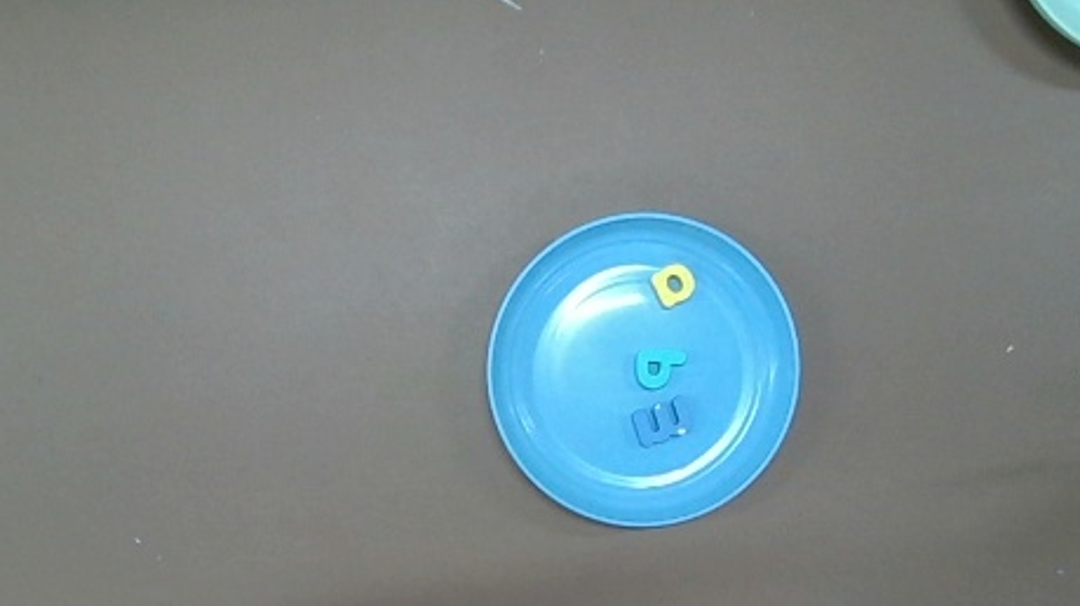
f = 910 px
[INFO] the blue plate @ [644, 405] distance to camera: 58.7 cm
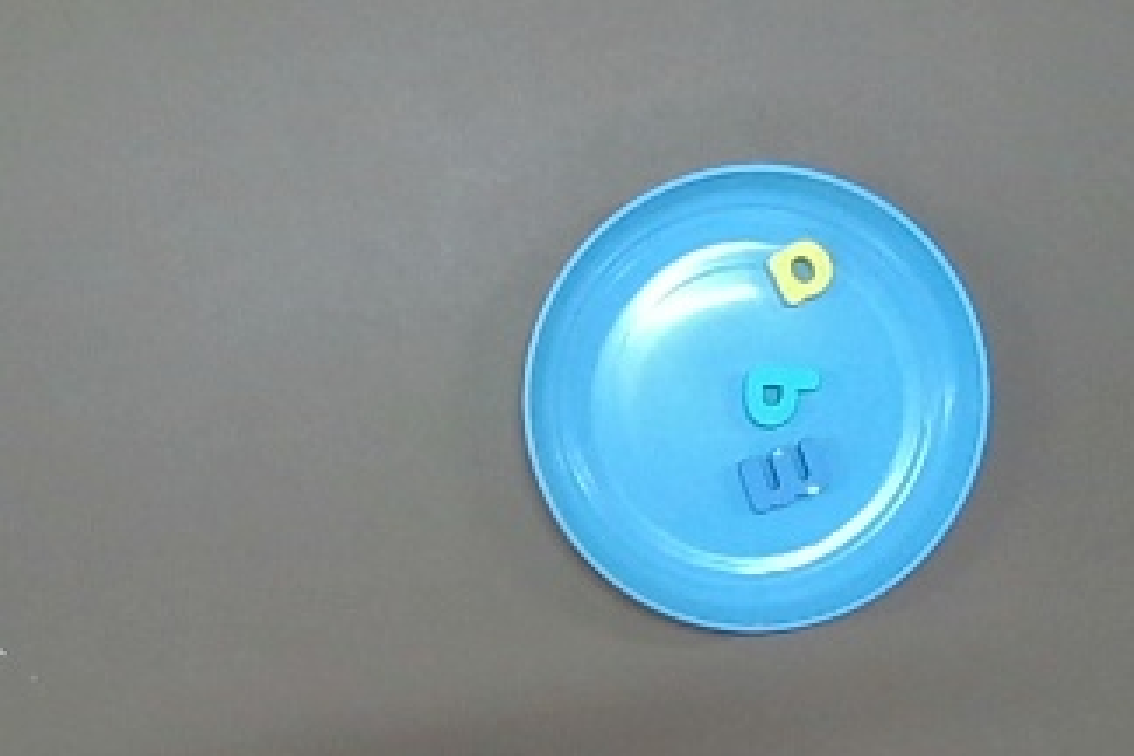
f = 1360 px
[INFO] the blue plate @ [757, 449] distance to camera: 58.7 cm
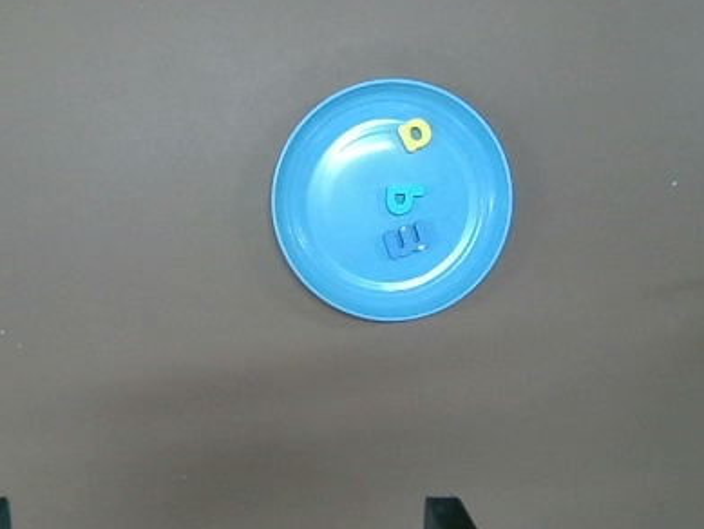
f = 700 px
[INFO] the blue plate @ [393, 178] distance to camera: 58.5 cm
